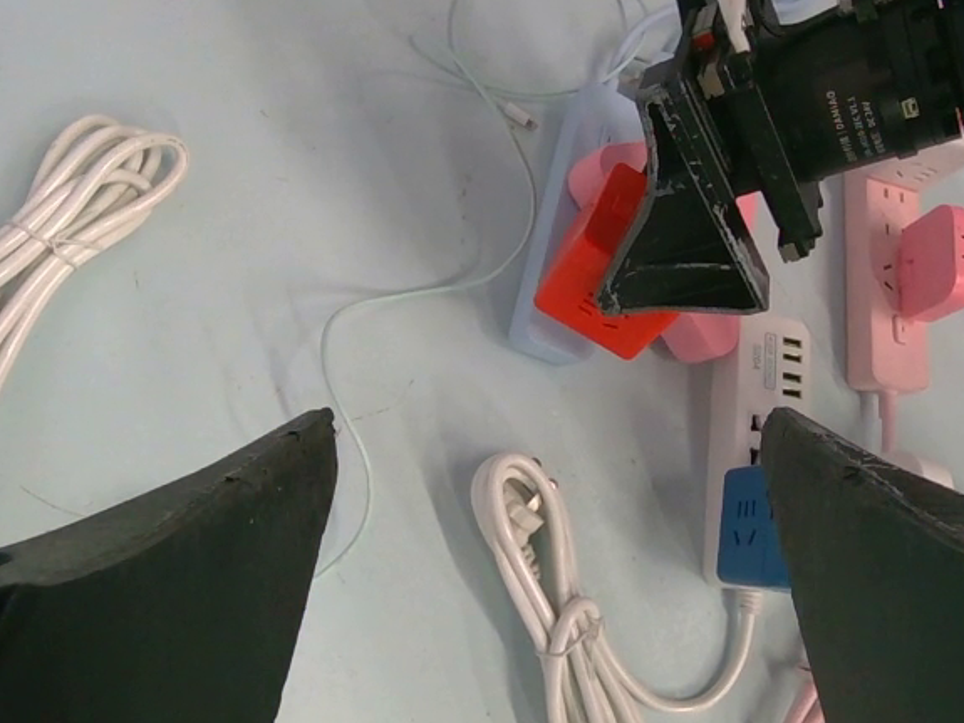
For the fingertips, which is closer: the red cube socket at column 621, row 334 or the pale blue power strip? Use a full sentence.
Between the red cube socket at column 621, row 334 and the pale blue power strip, the closer to the fingers is the red cube socket.
